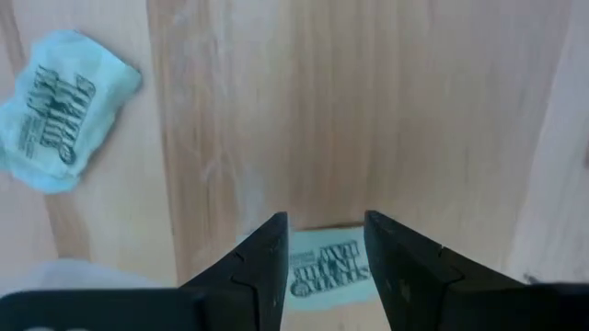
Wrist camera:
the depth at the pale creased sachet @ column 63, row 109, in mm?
About 97 millimeters

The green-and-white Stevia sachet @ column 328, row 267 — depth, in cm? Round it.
About 12 centimeters

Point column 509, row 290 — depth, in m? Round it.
About 0.04 meters

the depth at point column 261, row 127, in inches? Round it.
About 4 inches

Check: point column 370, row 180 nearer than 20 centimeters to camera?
Yep

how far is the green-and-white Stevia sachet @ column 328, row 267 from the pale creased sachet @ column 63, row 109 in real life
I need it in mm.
About 109 millimeters

